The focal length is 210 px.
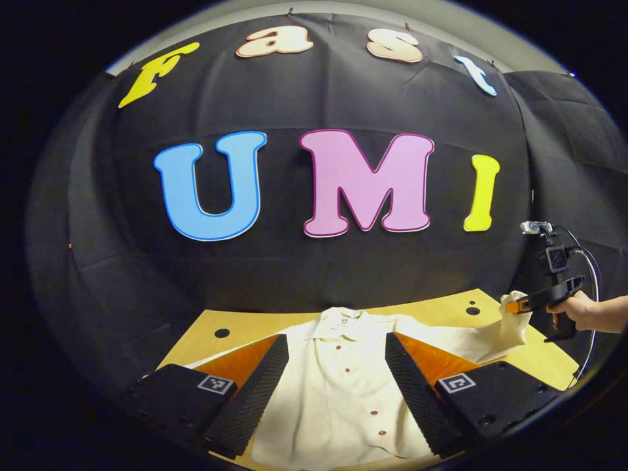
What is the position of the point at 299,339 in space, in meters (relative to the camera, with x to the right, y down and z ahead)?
(-0.048, 0.324, 0.512)

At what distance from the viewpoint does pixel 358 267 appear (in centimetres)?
58.3

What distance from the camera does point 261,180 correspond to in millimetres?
498

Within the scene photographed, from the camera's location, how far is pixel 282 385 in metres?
0.345

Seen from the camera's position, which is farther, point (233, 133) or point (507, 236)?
point (507, 236)

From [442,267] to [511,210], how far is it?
38.9cm

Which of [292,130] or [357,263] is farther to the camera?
[357,263]

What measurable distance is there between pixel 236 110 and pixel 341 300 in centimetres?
70.0

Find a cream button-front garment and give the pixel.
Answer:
(337, 405)

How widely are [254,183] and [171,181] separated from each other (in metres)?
0.256

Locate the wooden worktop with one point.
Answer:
[546, 360]

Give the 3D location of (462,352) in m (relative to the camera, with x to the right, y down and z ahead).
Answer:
(0.349, 0.324, 0.329)

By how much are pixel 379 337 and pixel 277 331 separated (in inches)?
11.69

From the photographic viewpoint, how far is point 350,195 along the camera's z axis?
0.508m

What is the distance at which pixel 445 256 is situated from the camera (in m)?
0.564

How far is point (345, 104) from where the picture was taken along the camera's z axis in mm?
432

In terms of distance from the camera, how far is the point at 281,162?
19.06 inches

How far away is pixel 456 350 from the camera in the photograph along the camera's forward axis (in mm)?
346
